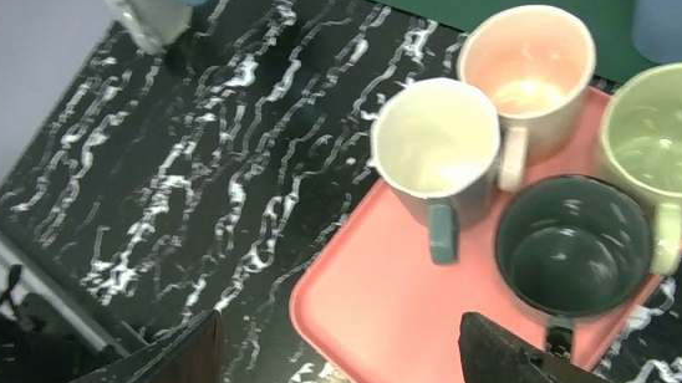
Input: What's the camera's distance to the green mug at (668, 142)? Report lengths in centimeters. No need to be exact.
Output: I'd say 35 cm.
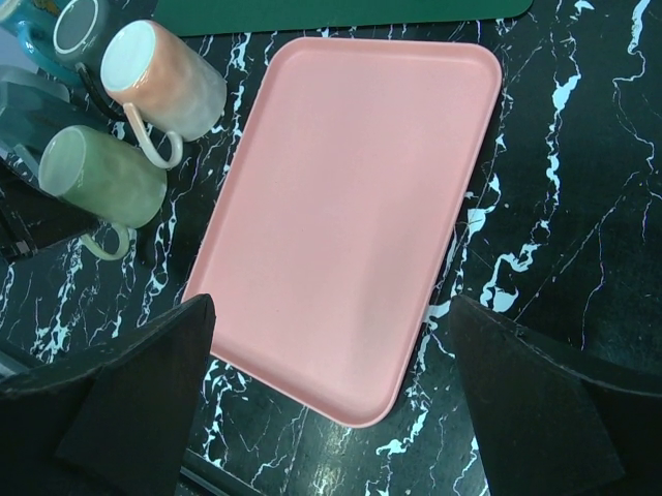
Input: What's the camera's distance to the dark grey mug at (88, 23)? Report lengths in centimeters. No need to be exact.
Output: I'd say 41 cm.
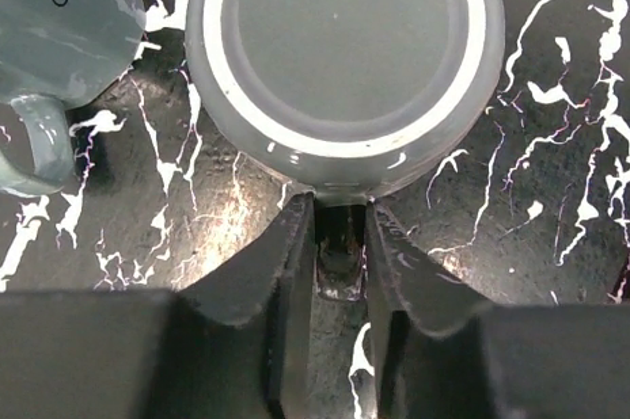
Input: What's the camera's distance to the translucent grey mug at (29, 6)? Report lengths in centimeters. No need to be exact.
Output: I'd say 16 cm.
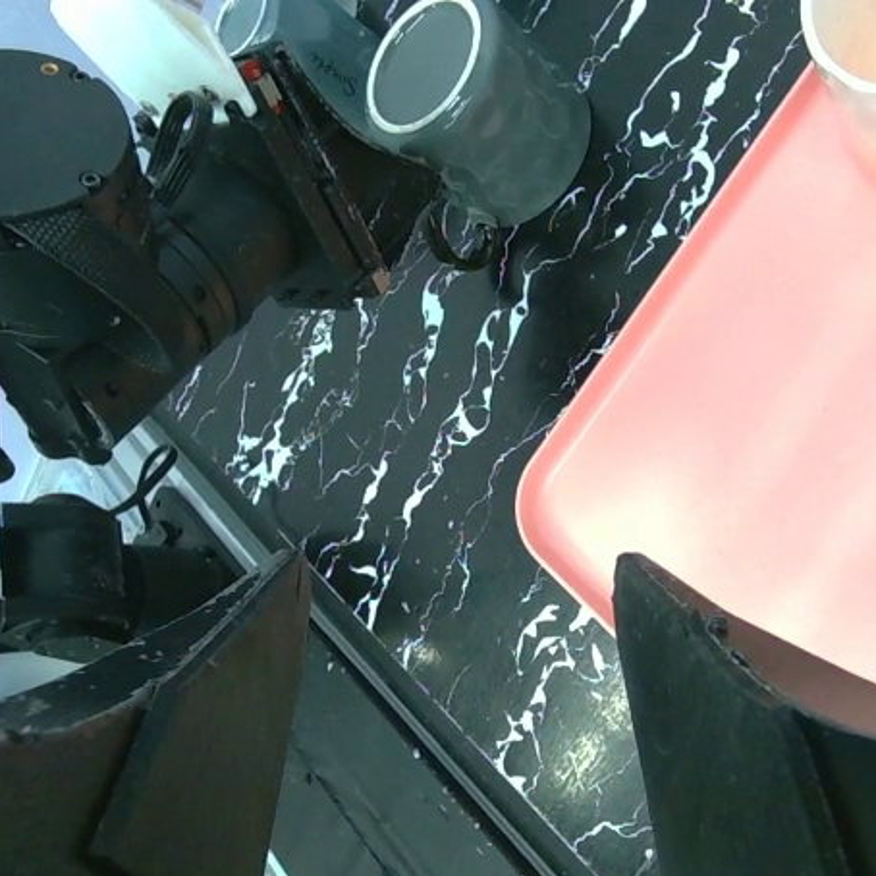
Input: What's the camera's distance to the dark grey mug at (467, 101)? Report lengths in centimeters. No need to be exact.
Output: I'd say 34 cm.
